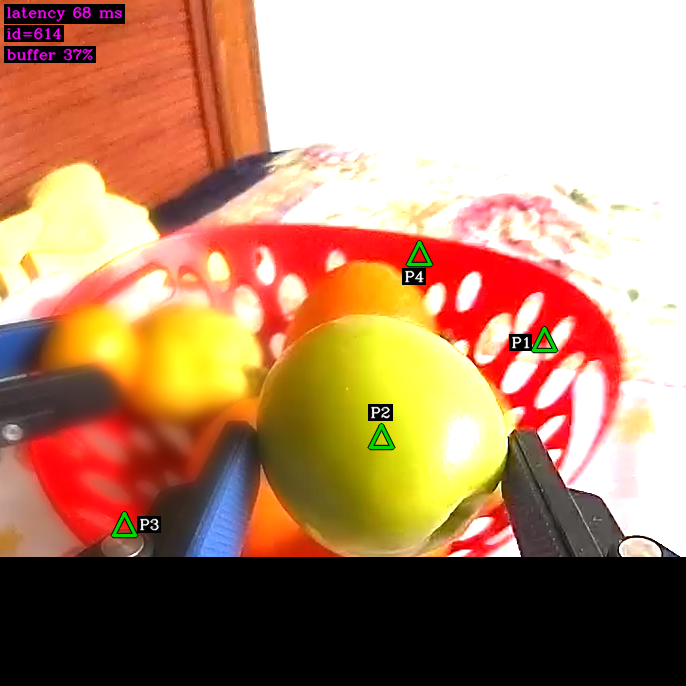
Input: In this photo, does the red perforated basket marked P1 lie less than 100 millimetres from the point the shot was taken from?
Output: no
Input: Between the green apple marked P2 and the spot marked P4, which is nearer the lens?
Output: green apple marked P2
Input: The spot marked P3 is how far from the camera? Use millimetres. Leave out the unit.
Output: 199
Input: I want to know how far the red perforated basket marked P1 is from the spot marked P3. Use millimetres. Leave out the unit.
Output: 195
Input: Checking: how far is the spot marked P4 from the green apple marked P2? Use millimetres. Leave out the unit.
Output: 226
